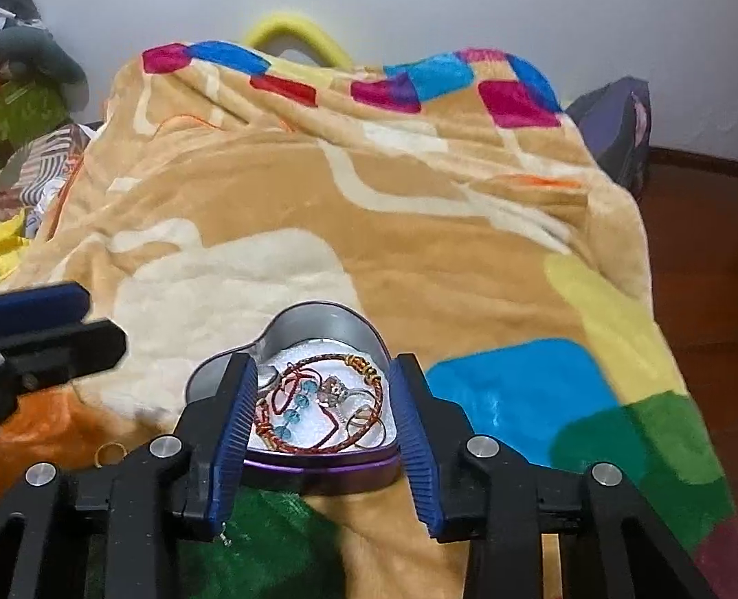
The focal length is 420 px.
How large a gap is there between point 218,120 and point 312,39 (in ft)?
2.876

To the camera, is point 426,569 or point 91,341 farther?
point 426,569

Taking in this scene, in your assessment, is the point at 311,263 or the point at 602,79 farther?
the point at 602,79

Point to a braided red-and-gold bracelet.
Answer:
(326, 404)

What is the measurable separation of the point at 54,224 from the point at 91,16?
4.203ft

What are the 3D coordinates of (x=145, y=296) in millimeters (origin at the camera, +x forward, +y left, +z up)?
(274, 159, 0)

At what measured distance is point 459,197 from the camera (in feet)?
1.134

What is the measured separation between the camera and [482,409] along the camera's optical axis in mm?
210

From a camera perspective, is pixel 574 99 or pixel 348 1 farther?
pixel 574 99

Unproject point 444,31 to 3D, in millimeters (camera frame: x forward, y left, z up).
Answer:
(1160, -271, 851)

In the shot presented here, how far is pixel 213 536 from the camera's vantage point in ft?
0.215

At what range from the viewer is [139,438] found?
19.9 cm

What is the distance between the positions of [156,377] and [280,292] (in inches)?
3.89

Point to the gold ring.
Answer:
(110, 451)

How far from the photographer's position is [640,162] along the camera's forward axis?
3.605 feet

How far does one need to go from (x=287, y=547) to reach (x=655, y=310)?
1149 millimetres

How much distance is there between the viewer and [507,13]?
3.547 ft

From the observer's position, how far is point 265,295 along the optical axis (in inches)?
10.92

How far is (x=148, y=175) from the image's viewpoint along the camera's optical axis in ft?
1.187
